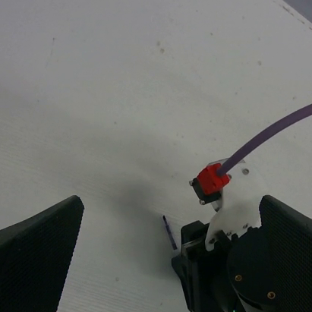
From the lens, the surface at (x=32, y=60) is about 0.362 m away.
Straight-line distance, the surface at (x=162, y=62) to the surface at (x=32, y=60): 0.165 m.
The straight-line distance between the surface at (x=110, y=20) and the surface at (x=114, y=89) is 0.098 m.
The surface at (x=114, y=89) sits 0.391 m from the camera.
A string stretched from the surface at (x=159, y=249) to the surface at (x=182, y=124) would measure 0.173 m.
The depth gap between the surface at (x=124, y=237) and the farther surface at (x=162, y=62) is 0.066 m.
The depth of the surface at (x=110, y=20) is 0.409 m.
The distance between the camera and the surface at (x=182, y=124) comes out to 0.417 m.
